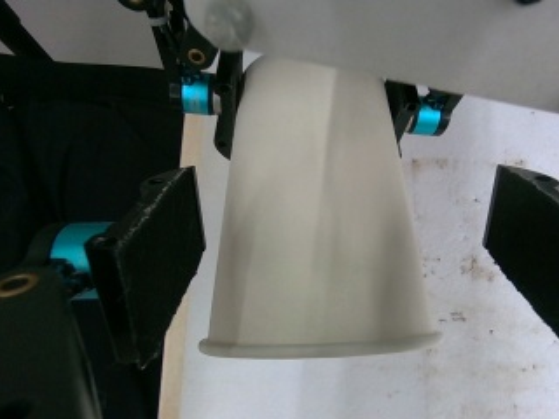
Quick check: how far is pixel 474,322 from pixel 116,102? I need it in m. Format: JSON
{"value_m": 0.40}

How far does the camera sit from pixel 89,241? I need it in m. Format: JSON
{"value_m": 0.07}

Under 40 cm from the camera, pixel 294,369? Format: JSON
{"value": true}

